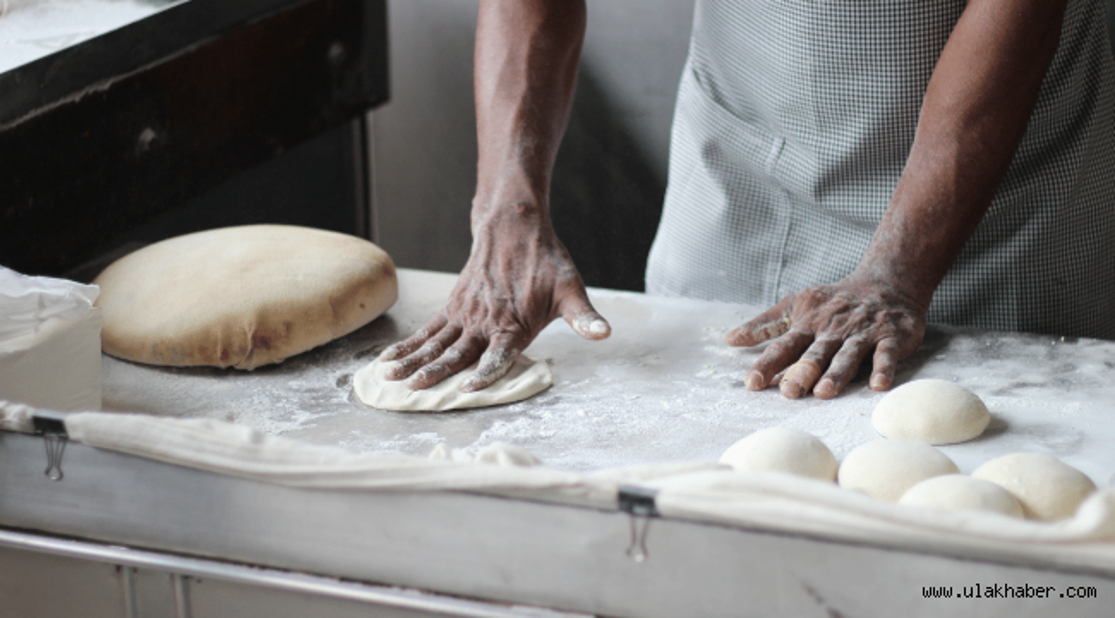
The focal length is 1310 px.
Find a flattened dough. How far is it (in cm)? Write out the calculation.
Location: (241, 294)
Edges: (103, 311), (395, 277)
Apparent size = sqrt((395 - 103)**2 + (311 - 277)**2) = 294 px
Physical size ~ 31.8 cm
Distance from the camera = focal length * physical size / apparent size = 1310 * 31.8 / 294 = 141.7 cm
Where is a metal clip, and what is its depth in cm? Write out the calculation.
Location: (637, 515)
Edges: (637, 486), (640, 562)
Apparent size = sqrt((640 - 637)**2 + (562 - 486)**2) = 76 px
Physical size ~ 5.4 cm
Distance from the camera = focal length * physical size / apparent size = 1310 * 5.4 / 76 = 93.1 cm
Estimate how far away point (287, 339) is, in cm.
137.7
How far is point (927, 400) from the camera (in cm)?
121.7
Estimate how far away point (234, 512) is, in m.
1.011
